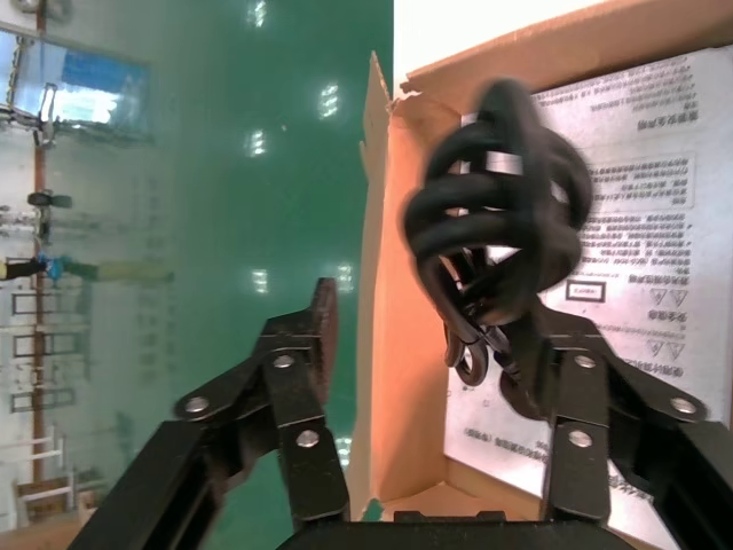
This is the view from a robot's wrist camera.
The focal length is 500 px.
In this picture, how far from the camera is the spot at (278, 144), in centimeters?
47.6 centimeters
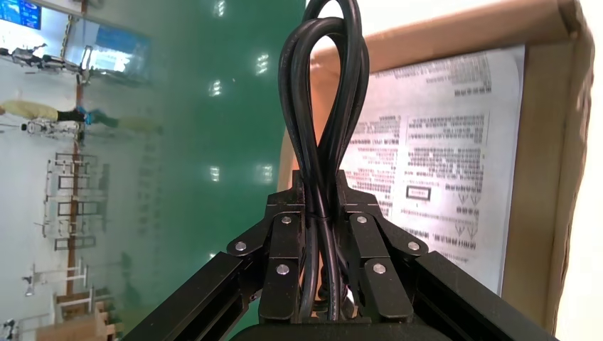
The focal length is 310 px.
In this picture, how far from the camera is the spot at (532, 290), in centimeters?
17.8 centimeters
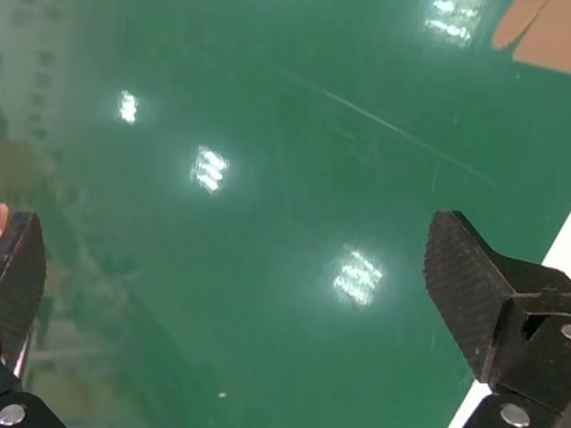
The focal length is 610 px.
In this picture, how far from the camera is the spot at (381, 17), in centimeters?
41.9 centimeters
